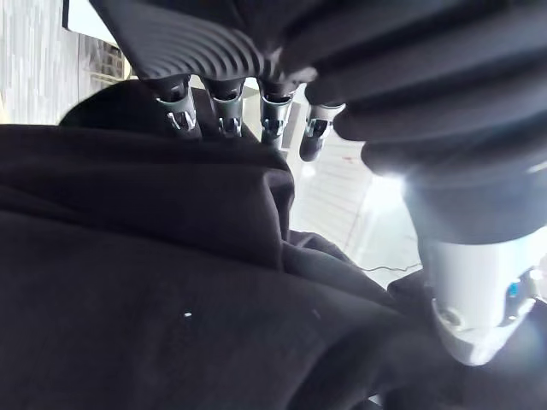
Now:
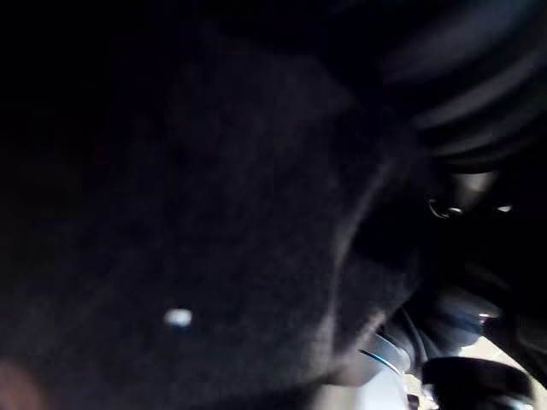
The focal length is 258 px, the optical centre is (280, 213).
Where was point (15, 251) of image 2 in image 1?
on the gripper
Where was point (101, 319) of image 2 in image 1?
on the gripper
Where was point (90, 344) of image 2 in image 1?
on the gripper
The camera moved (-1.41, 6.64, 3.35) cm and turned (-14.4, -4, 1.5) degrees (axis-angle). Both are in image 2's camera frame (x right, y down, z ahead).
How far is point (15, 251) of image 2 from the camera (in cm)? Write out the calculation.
In image 1: it moves with the camera, so can't triangulate
Depth ≈ 5.1 cm
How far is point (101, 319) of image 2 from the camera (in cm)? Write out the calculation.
In image 1: it moves with the camera, so can't triangulate
Depth ≈ 6.3 cm
